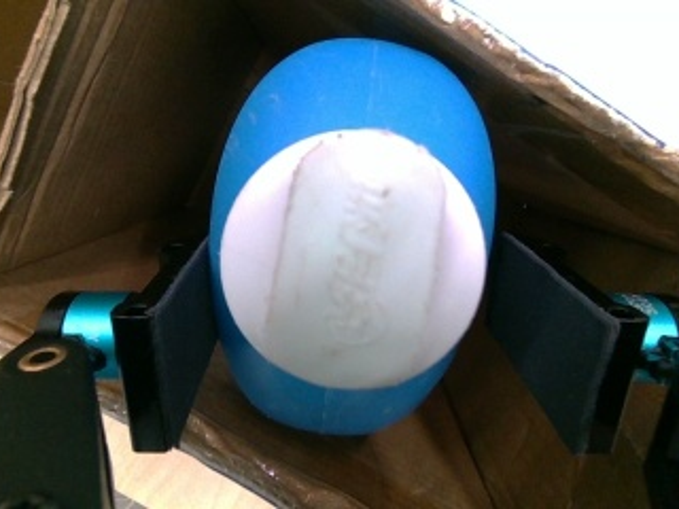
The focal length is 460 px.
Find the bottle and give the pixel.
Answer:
(349, 117)

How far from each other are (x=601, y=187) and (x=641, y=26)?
0.560ft

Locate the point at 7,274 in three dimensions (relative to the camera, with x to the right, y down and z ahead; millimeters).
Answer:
(-79, 5, 105)

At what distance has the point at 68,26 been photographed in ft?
0.27

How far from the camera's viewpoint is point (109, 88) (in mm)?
107

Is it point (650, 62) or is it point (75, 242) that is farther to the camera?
point (650, 62)

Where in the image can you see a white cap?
(353, 272)

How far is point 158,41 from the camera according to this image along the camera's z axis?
0.392 ft

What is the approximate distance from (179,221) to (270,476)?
0.15m

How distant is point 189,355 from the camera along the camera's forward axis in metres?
0.08

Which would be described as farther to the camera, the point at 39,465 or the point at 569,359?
the point at 569,359

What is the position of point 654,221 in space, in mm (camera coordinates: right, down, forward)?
(74, -8, 111)

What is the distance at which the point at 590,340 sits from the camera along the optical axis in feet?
0.25

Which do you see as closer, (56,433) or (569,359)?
(56,433)

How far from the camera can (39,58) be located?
80 millimetres

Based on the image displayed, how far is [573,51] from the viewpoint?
23.1 centimetres

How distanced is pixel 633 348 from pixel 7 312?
0.12 meters

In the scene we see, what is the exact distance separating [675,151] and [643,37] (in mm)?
195

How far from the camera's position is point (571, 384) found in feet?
0.26
